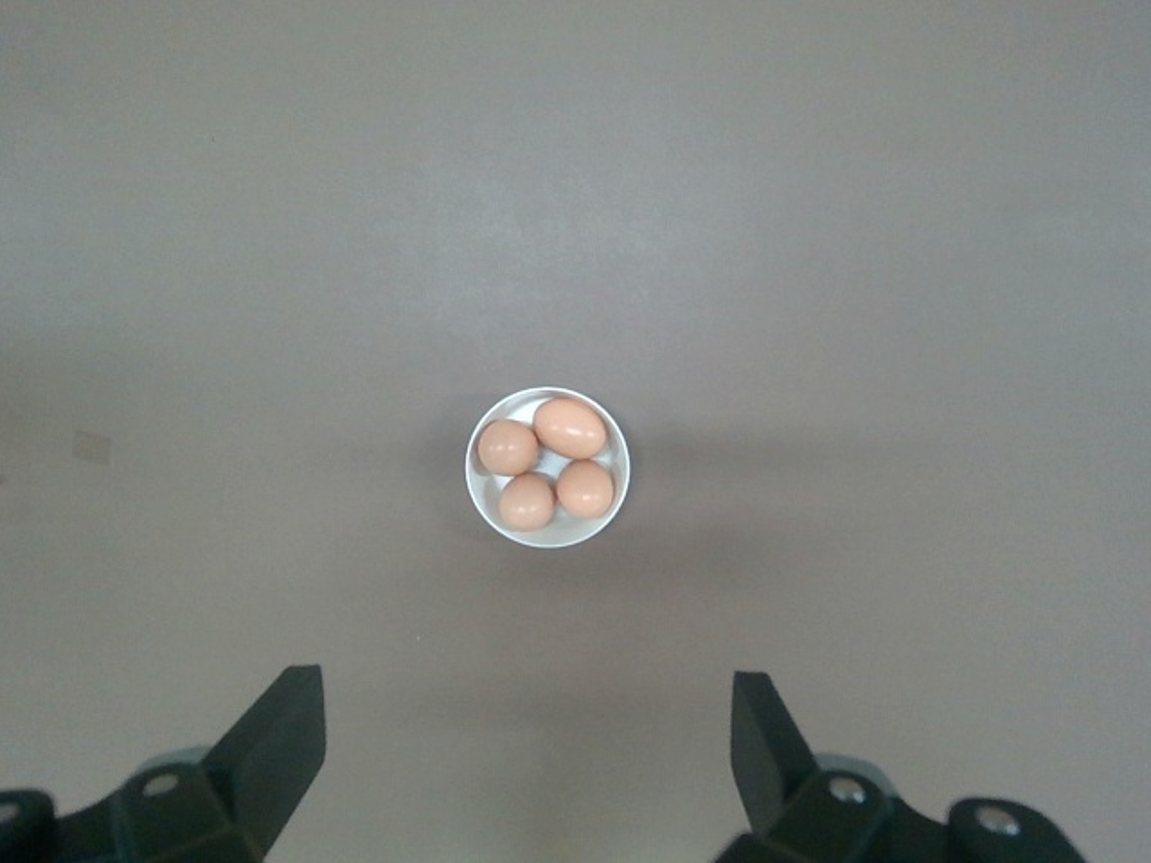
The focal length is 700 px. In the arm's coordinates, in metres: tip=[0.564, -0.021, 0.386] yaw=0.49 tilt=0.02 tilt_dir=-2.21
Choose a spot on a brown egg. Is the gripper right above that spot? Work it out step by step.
Brown egg: pixel (569, 427)
Going straight down, the gripper lands at: (569, 456)
Gap right in the picture ≈ -0.001 m
Gap up in the picture ≈ 0.022 m
Picture right, in the arm's axes = (cos(yaw), sin(yaw)) = (cos(0.49), sin(0.49)) = (0.882, 0.471)
Picture up, in the arm's axes = (-sin(yaw), cos(yaw)) = (-0.471, 0.882)
Move = gap right × picture right + gap up × picture up = -0.001 × (0.882, 0.471) + 0.022 × (-0.471, 0.882) = (-0.011, 0.019) m
Target = tip + move = (0.564, -0.021) + (-0.011, 0.019) = (0.553, -0.002) m
Distance to move = √((-0.011)² + 0.019²) = 0.022 m
Lined up (within 0.02 m)? 0.022 ≥ 0.02, so no
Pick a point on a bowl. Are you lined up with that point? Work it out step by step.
Bowl: pixel (565, 529)
Going straight down, the gripper lands at: (569, 456)
Gap right in the picture ≈ -0.004 m
Gap up in the picture ≈ -0.056 m
Picture right, in the arm's axes = (cos(yaw), sin(yaw)) = (cos(0.49), sin(0.49)) = (0.882, 0.471)
Picture up, in the arm's axes = (-sin(yaw), cos(yaw)) = (-0.471, 0.882)
Move = gap right × picture right + gap up × picture up = -0.004 × (0.882, 0.471) + (-0.056) × (-0.471, 0.882) = (0.023, -0.051) m
Target = tip + move = (0.564, -0.021) + (0.023, -0.051) = (0.587, -0.072) m
Distance to move = √(0.023² + (-0.051)²) = 0.056 m
Lined up (within 0.02 m)? 0.056 ≥ 0.02, so no
